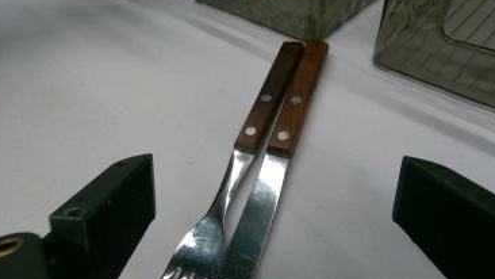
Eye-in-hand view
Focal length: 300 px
Any idea how wide the wooden handle near x=273, y=90 is in metres? Reply in plain English.
=> Somewhere near 0.014 metres.
Range to the fork in metres? Reply in plain English.
=> 0.127 metres or so.
Please tell me the depth of the wooden handle near x=273, y=90 as seen from the camera. (in metres) Reply in plain English.
=> 0.178 metres from the camera.
